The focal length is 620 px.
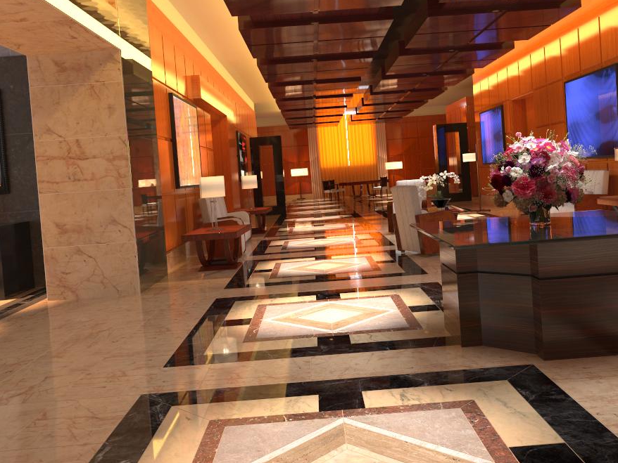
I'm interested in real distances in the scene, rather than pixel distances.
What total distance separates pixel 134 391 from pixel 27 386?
78 cm

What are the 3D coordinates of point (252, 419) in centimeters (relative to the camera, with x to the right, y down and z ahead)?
(-28, 94, 320)

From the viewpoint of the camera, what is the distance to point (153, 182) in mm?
7947

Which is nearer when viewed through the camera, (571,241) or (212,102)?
(571,241)

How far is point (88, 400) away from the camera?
3.68m

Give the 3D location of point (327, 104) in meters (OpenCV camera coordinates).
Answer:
(0.56, -3.85, 18.65)

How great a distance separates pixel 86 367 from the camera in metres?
4.35

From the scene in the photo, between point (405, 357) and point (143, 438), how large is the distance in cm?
169

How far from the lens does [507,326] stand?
398 cm

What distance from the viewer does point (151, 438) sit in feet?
10.1

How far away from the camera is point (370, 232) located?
12.0 m

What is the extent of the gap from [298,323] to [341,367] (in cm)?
125

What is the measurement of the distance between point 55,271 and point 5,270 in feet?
2.58

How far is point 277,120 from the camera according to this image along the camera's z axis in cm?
3098

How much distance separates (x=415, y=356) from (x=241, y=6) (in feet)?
16.7

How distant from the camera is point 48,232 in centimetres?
704

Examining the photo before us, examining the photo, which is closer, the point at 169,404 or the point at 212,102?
the point at 169,404

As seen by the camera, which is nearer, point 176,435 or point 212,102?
point 176,435

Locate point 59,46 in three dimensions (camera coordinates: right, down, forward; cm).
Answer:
(-263, -195, 652)

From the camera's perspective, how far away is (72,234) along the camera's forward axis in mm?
7044

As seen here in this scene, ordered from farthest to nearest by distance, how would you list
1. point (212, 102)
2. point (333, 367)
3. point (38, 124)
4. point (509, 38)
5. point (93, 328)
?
1. point (212, 102)
2. point (509, 38)
3. point (38, 124)
4. point (93, 328)
5. point (333, 367)

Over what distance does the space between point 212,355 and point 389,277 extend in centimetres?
299

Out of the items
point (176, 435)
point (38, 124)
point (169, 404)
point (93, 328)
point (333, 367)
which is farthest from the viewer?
point (38, 124)
